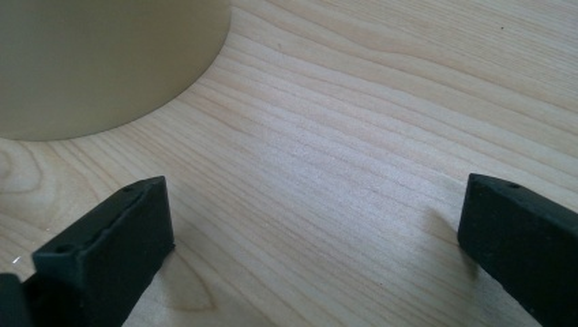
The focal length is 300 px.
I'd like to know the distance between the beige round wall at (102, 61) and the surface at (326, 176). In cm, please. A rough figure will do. approx 8 centimetres
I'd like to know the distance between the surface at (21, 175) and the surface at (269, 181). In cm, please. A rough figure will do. approx 9 centimetres
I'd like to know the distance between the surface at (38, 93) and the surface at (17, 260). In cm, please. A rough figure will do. approx 5 centimetres
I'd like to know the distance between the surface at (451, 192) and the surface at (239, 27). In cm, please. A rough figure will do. approx 12 centimetres
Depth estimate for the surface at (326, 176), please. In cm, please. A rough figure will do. Close to 11 centimetres.
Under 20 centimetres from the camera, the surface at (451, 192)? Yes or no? Yes.
